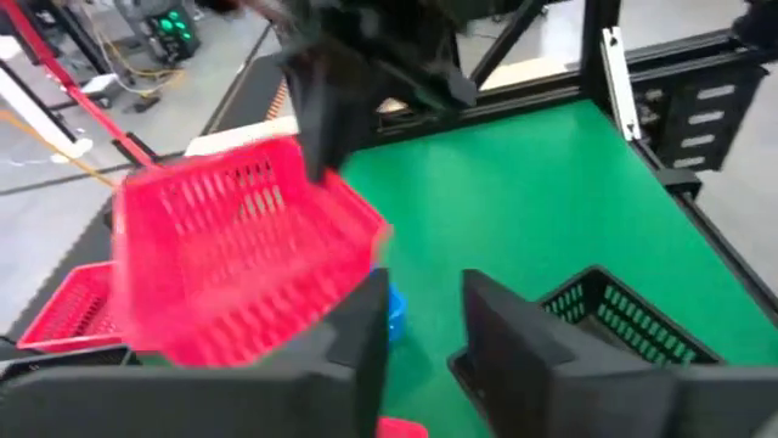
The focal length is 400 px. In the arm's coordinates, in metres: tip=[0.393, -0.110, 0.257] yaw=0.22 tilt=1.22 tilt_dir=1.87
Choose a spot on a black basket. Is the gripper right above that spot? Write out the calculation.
Black basket: pixel (592, 302)
Spot straight below the gripper: below the image
Error right in the image ≈ 0.119 m
Error up in the image ≈ 0.146 m
Image right, in the arm's axes = (cos(yaw), sin(yaw)) = (cos(0.22), sin(0.22)) = (0.976, 0.218)
Image up, in the arm's axes = (-sin(yaw), cos(yaw)) = (-0.218, 0.976)
Move = error right × image right + error up × image up = 0.119 × (0.976, 0.218) + 0.146 × (-0.218, 0.976) = (0.084, 0.168) m
Target = tip + move = (0.393, -0.110) + (0.084, 0.168) = (0.477, 0.058) m
Length of the move = √(0.084² + 0.168²) = 0.188 m
Lined up (within 0.02 m)? 0.188 ≥ 0.02, so no
